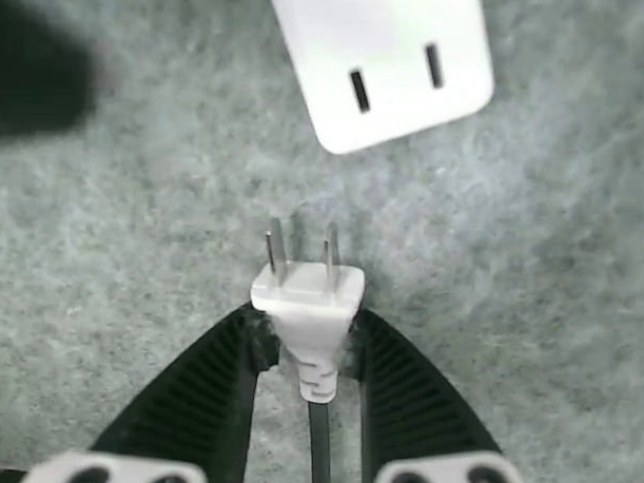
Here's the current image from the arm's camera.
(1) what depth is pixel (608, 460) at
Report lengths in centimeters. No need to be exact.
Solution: Approximately 14 centimeters.
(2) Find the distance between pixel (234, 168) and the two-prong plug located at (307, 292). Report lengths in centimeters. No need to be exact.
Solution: Approximately 3 centimeters.
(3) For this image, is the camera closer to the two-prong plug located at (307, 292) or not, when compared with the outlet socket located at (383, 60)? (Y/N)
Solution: N.
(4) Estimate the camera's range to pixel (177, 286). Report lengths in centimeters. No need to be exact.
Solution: Approximately 12 centimeters.
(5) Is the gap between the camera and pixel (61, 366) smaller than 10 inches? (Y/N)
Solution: Y.
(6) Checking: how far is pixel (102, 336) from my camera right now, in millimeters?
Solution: Approximately 126 millimeters.
